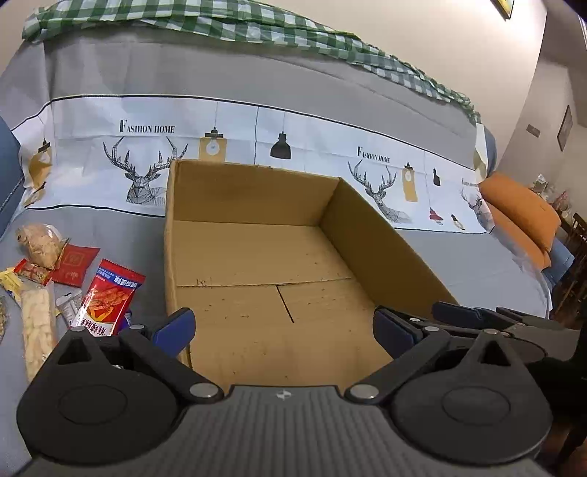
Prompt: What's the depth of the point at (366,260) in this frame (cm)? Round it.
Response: 40

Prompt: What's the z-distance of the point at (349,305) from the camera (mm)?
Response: 368

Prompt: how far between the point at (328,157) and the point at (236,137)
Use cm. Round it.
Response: 25

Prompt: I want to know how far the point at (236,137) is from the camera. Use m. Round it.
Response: 0.58

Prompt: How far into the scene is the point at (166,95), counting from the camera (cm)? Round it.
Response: 48

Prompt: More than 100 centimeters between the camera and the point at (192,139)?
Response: no

